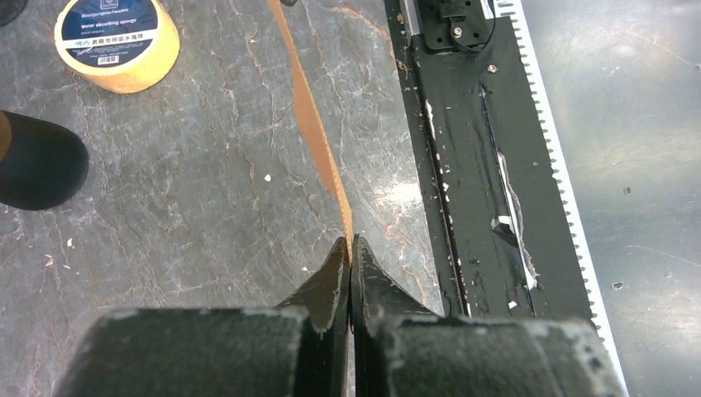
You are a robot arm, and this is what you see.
Give me the depth of point (615, 201).
Answer: Around 352 millimeters.
Estimate the distance between the camera and point (407, 196).
Answer: Around 357 millimeters.
What is the depth value of point (132, 160)?
Answer: Around 365 millimeters.
What's the depth to point (70, 307)?
Answer: Around 336 millimeters.
Point (652, 124) — depth?
Answer: Around 366 millimeters.
Along the viewing direction, how far away is point (670, 65)?
Answer: Around 380 millimeters.
